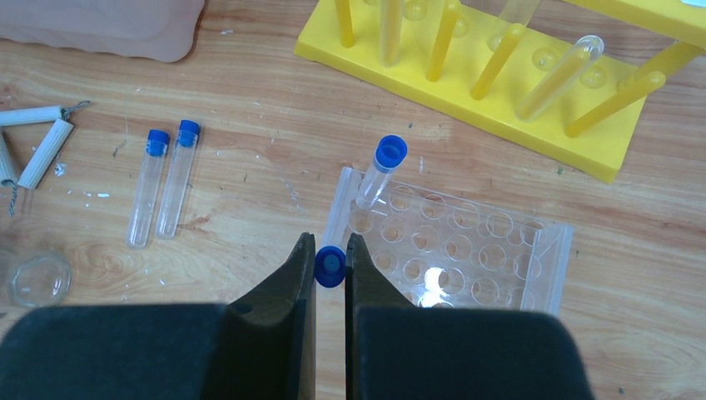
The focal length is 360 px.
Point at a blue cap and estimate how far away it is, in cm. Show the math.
Position in the image: (330, 262)
Edges: (329, 246), (329, 287)
Size in the image = 287 - 246 = 41 px
True size ≈ 1.4 cm
Distance = focal length × true size / size in the image = 360 × 1.4 / 41 = 12.3 cm
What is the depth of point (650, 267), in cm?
22.1
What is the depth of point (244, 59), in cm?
26.9
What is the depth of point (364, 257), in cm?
11.6
